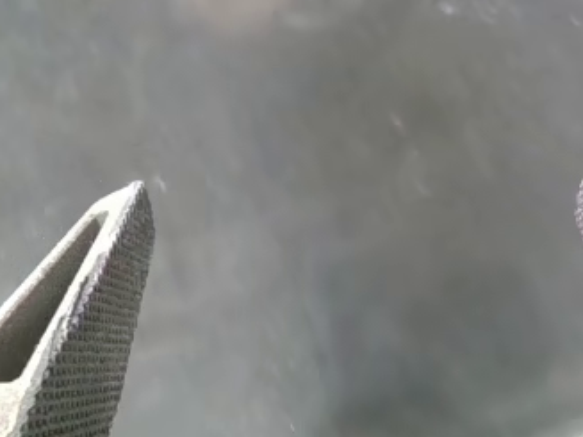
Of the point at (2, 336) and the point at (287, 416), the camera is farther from the point at (287, 416).
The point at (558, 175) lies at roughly 40.5 centimeters from the camera.
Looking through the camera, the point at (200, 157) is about 41.3 centimeters away.
